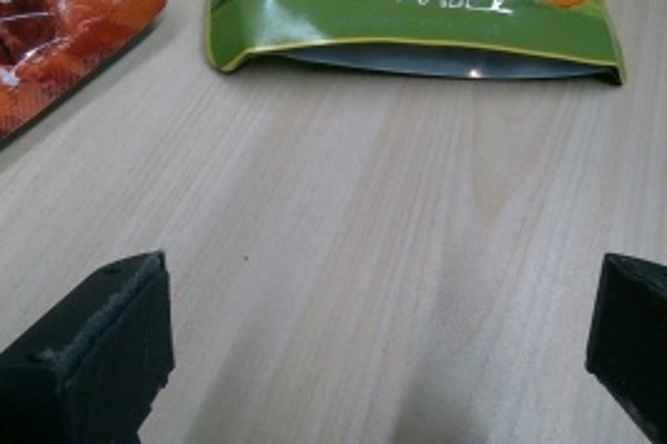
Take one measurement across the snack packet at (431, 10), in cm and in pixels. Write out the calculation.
Real span ≈ 13.2 cm
Edge pixels: (209, 5), (608, 15)
Apparent span = √((608 − 209)² + (15 − 5)²) = 399 px
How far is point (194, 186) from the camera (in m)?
0.144
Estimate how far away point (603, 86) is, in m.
0.184
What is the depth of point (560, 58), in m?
0.173
